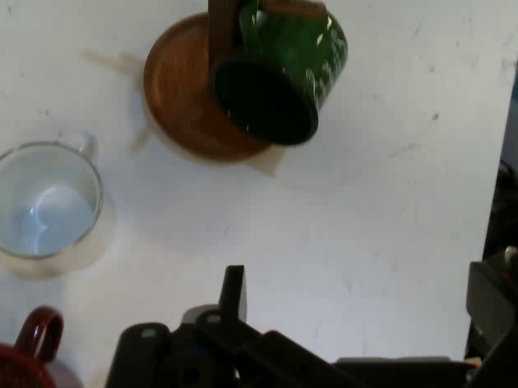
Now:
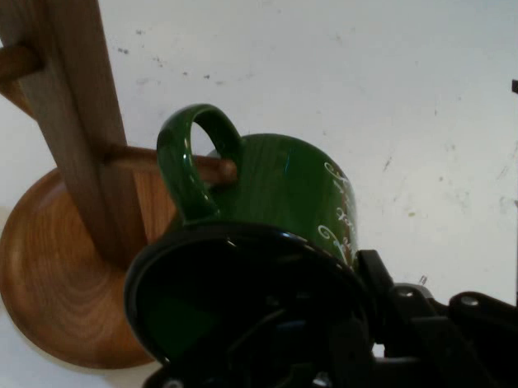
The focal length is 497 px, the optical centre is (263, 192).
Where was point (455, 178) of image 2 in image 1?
[469, 44]
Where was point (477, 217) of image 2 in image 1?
[482, 73]
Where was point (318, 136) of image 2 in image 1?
[364, 8]
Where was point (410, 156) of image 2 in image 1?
[435, 26]
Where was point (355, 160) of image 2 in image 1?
[392, 27]
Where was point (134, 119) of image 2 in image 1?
out of view
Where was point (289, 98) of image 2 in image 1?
out of view
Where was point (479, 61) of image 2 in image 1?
out of view
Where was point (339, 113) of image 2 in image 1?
out of view
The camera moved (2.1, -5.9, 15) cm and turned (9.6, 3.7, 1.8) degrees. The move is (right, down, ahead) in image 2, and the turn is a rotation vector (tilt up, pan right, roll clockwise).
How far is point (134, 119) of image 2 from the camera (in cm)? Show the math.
In image 1: out of view, so can't triangulate
Depth by eye ≈ 39.2 cm
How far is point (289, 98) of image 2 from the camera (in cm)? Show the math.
In image 1: out of view, so can't triangulate
Depth by eye ≈ 42.1 cm
